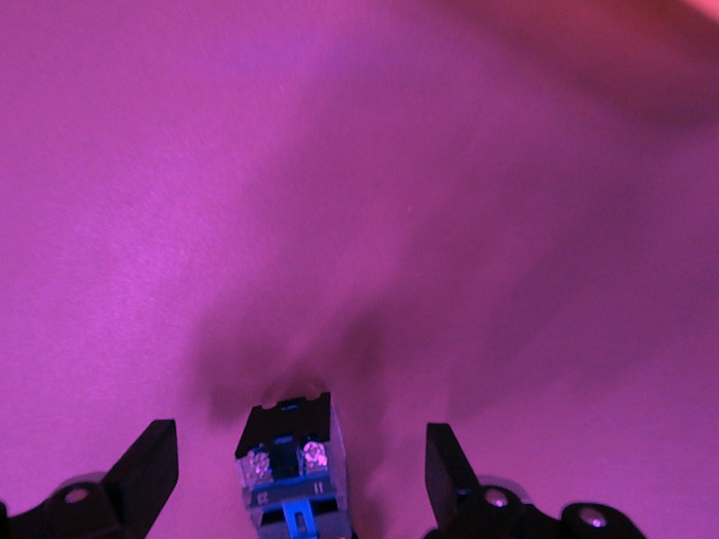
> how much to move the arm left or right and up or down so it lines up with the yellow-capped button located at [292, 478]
0.003 m to the left / 0.000 m down
